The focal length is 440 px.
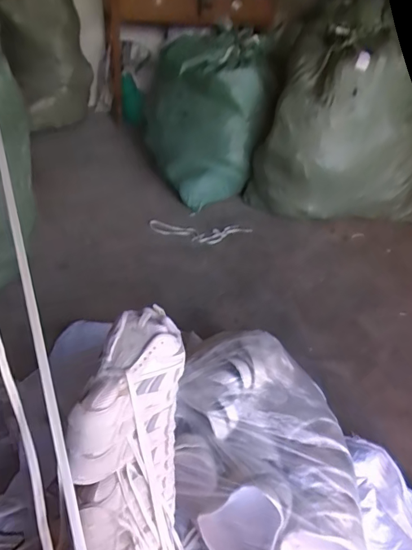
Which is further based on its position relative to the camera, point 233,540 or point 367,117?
point 367,117

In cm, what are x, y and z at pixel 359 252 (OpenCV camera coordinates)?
(56.7, -8.2, 162.5)

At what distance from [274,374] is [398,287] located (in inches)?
32.49

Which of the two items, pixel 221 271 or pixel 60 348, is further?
pixel 221 271

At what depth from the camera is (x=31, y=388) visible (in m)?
0.982

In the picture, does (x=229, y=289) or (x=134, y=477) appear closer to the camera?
(x=134, y=477)

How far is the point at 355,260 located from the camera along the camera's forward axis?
1593mm

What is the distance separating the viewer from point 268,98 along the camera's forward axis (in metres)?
1.686

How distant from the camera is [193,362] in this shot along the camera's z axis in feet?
2.832

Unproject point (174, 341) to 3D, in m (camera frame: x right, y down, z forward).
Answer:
(-0.047, 0.099, 0.657)

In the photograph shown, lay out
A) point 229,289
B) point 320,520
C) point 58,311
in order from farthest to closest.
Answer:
point 229,289
point 58,311
point 320,520

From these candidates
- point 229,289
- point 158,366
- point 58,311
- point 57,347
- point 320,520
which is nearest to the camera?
point 158,366

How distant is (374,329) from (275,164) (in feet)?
2.147

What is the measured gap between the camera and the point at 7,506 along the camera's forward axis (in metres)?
0.834

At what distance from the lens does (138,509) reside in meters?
0.680

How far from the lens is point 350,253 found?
63.44 inches

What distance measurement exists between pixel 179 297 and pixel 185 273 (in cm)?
9.8

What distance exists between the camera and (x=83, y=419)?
23.89 inches

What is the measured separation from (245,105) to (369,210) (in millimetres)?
600

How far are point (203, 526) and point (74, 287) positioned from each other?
0.755 m

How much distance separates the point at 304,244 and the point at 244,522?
3.428ft

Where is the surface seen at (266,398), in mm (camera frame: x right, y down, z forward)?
(112, 231, 822)

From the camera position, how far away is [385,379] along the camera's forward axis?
1.158 meters
